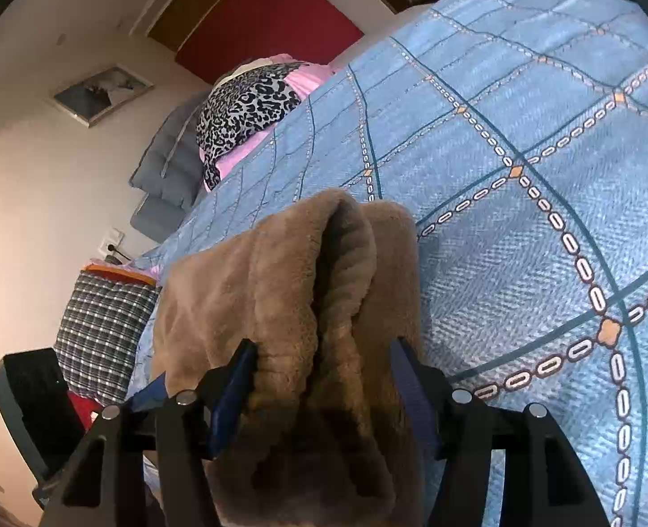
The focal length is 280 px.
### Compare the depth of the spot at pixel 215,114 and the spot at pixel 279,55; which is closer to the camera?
The spot at pixel 215,114

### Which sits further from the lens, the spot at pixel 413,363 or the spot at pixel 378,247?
The spot at pixel 378,247

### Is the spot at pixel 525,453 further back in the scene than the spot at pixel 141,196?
Nope

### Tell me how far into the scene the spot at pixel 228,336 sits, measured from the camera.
5.2in

